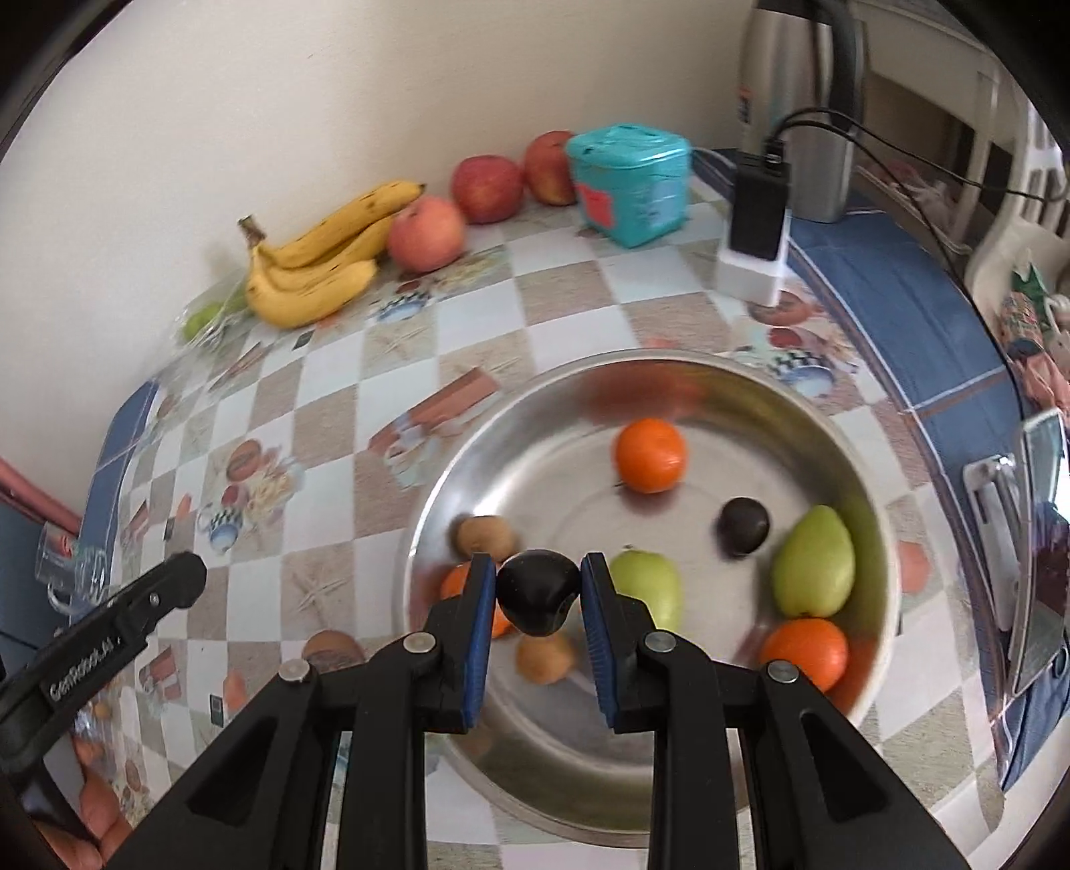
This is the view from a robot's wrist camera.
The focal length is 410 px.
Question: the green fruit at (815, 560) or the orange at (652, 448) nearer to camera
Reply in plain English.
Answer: Of the two, the green fruit at (815, 560) and the orange at (652, 448), the one nearest the camera is the green fruit.

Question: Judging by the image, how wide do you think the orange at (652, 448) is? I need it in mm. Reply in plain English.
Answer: To fit around the orange at (652, 448), the fingers should spread 35 millimeters.

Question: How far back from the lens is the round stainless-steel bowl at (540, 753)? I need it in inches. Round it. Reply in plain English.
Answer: From the lens, the round stainless-steel bowl at (540, 753) is about 6 inches away.

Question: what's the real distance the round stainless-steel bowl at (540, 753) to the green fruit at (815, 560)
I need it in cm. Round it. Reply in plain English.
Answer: The distance from the round stainless-steel bowl at (540, 753) to the green fruit at (815, 560) is 15 centimeters.

